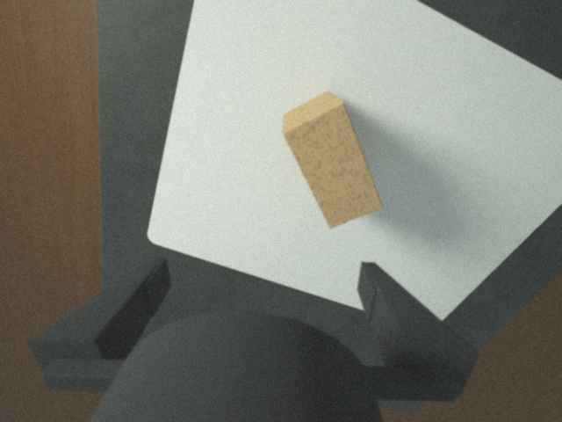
1. Judging by depth only, is pixel <475, 233> nearer to the viewer than the box located at <331, 159>? True or false?
false
2. how far pixel <73, 99> from the box located at <331, 159>
126.9 cm
3. is pixel <414, 77> further away than 35 cm from cam
True or false?
false
4. Is the distance from the camera to pixel <354, 231> smaller than the distance from the camera to pixel <293, 62>? True or false?
false
5. i need the depth for pixel <93, 262>
144.4 cm
